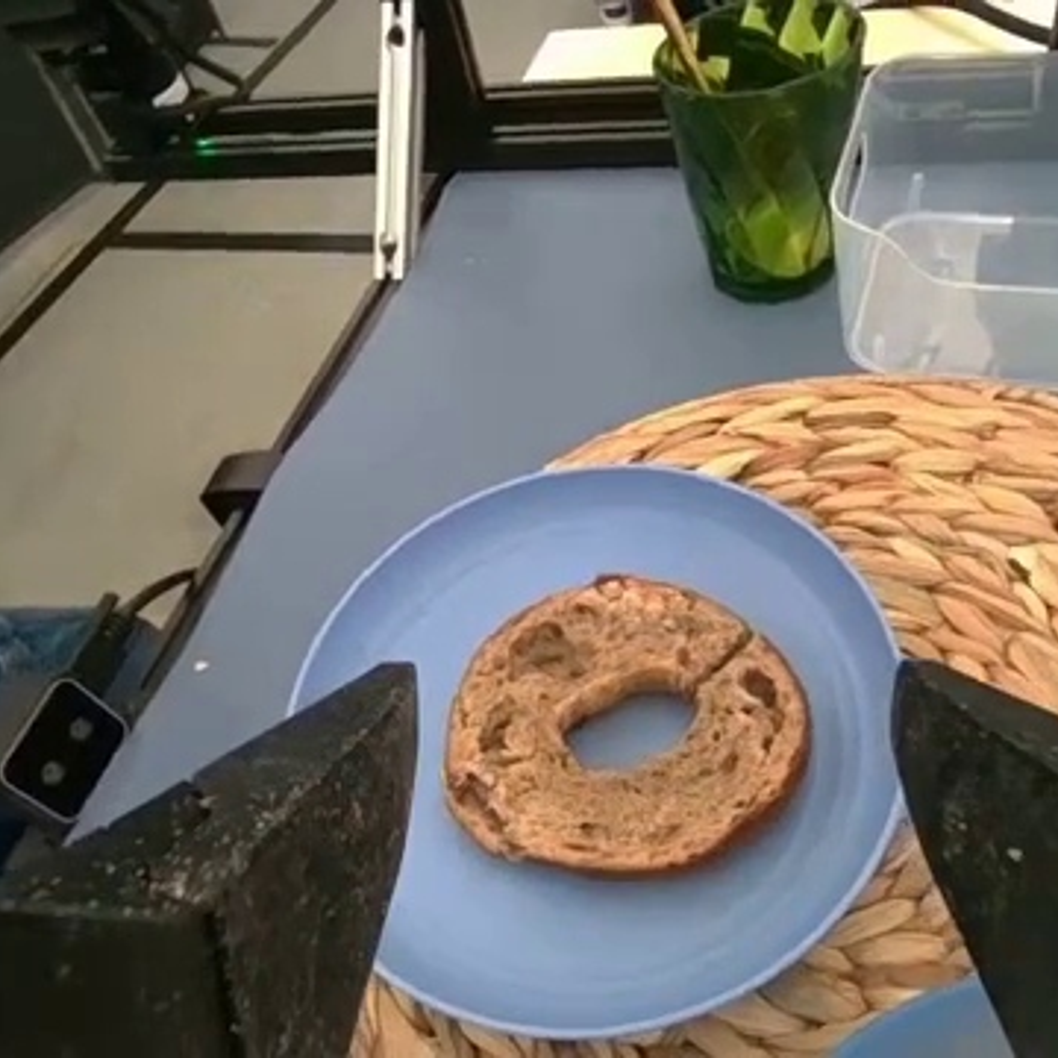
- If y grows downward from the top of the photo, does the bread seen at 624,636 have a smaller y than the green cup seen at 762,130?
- no
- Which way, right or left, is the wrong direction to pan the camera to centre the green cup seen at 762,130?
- left
